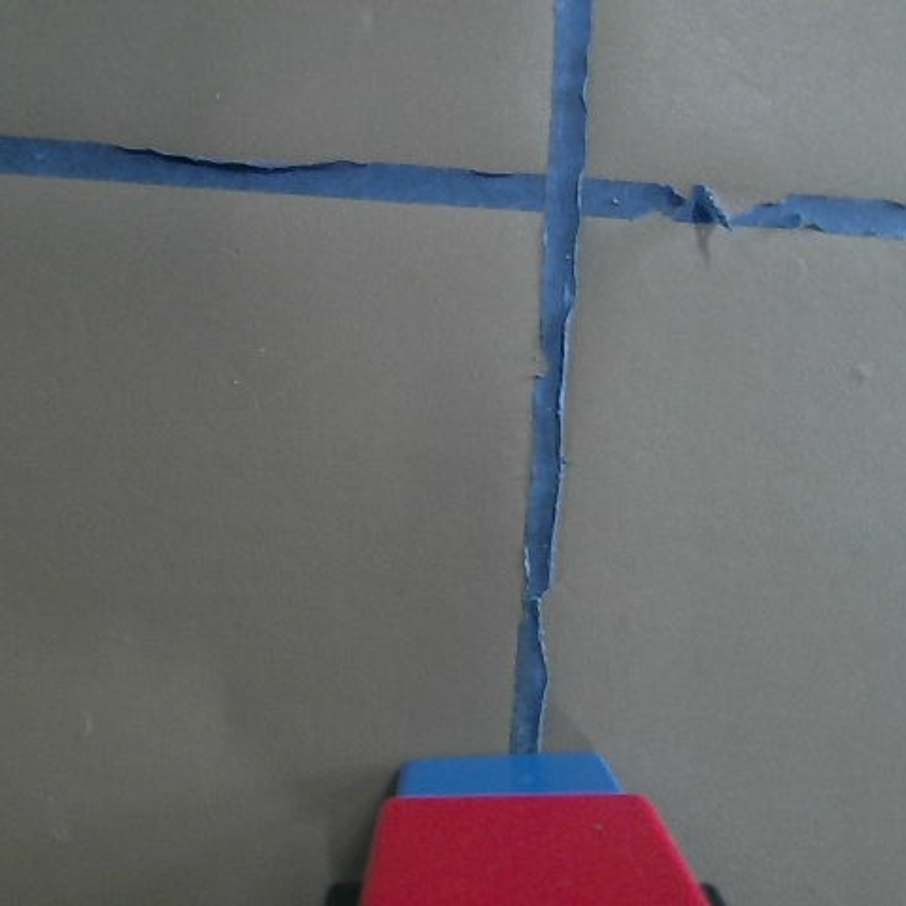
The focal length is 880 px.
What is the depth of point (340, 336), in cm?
22.4
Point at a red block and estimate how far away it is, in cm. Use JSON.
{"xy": [474, 850], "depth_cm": 16.0}
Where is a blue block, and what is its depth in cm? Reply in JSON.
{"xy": [559, 772], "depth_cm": 21.1}
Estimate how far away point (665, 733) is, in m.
0.223
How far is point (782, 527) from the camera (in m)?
0.226
